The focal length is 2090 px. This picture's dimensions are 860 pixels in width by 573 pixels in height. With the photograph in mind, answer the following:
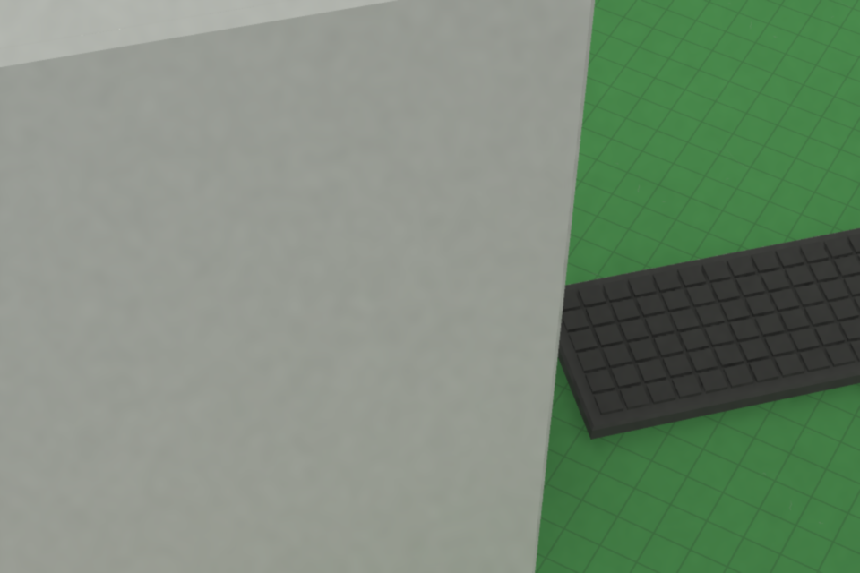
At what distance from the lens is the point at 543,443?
1.032m

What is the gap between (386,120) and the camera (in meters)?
0.833

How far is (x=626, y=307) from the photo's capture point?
4.884 feet

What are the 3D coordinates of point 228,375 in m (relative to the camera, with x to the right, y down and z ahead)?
(-0.089, 0.039, 0.925)

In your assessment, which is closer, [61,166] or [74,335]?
[61,166]

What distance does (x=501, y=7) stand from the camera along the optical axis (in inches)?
31.67

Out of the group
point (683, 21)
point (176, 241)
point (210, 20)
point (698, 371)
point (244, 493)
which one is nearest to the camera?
point (210, 20)

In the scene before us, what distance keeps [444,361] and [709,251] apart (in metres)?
0.624

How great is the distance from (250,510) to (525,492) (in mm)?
145

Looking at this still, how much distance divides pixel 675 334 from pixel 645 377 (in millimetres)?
46

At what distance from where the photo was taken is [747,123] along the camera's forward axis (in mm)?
1639

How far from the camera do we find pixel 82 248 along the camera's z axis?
840mm

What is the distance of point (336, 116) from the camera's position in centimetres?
82.4

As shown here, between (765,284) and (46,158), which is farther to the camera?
(765,284)

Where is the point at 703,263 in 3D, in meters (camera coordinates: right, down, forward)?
(0.199, -0.017, 1.522)

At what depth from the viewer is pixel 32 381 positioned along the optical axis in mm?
893

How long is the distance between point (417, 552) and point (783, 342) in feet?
1.578
